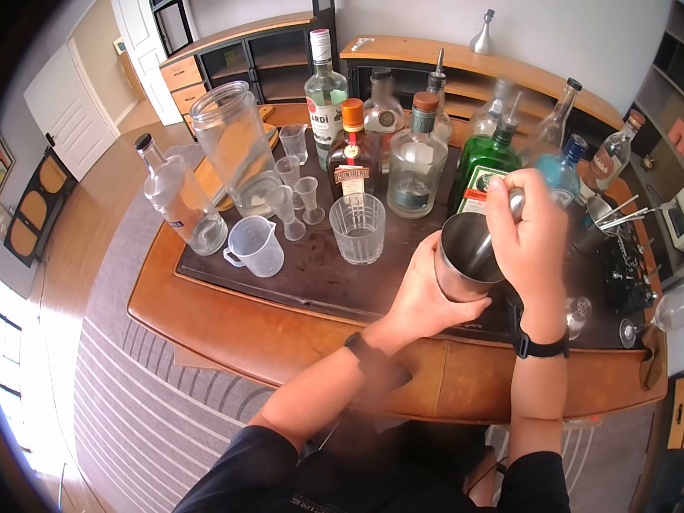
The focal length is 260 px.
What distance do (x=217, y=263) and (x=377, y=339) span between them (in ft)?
1.161

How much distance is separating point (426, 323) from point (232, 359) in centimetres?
31.5

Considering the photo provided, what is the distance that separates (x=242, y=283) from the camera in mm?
458

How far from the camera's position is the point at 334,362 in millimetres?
316

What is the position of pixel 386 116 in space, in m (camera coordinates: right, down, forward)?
(0.073, -0.252, 0.420)

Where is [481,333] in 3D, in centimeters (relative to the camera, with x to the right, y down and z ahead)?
(20.9, 11.8, 34.8)

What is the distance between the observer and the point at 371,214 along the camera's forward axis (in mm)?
426

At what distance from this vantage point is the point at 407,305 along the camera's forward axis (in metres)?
0.291

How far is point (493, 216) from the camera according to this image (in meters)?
0.192

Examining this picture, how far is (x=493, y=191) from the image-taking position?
18.9 centimetres

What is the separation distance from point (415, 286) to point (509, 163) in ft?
0.792

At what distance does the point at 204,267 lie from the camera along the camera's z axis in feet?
1.585

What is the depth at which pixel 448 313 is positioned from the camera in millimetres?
277

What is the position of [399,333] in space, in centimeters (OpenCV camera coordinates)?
(6.5, 9.0, 29.3)

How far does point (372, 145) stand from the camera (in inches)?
15.76

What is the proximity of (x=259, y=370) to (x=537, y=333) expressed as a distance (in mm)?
388

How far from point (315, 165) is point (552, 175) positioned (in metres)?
0.488

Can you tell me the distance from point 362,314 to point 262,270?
0.618 ft
